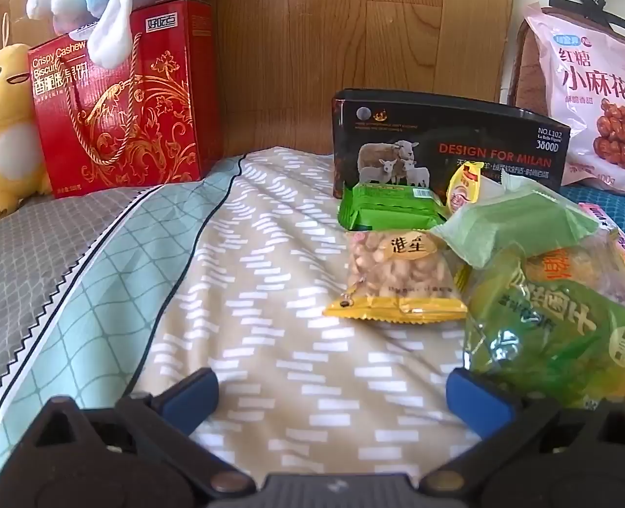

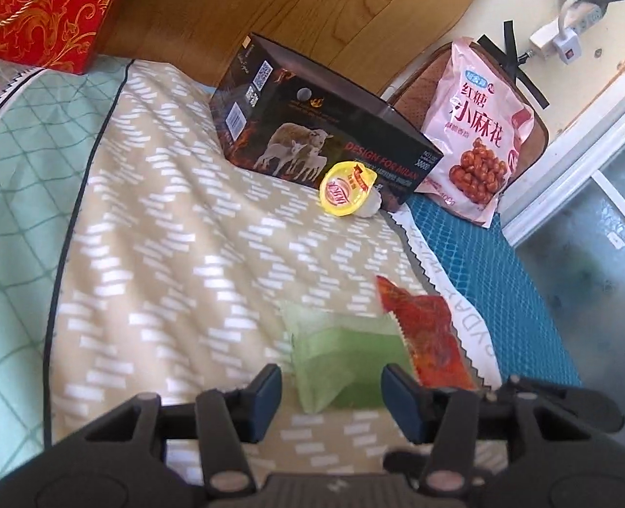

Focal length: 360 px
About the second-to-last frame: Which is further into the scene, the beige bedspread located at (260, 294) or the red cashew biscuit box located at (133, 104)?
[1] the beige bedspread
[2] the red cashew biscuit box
2

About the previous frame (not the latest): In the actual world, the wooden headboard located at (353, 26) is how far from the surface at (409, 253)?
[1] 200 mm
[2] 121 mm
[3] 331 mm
3

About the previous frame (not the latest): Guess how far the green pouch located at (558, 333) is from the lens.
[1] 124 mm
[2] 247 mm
1

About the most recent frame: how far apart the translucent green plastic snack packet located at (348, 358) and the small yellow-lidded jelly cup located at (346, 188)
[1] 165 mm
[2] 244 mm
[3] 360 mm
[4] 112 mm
1

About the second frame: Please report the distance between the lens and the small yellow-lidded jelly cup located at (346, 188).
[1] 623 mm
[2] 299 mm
2

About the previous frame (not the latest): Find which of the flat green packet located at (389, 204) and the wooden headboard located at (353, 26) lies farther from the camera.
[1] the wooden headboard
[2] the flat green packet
1

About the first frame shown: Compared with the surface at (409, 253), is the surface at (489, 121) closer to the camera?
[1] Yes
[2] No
2

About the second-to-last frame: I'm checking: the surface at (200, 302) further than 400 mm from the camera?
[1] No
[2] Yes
1

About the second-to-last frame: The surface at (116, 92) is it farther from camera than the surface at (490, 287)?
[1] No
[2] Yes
2

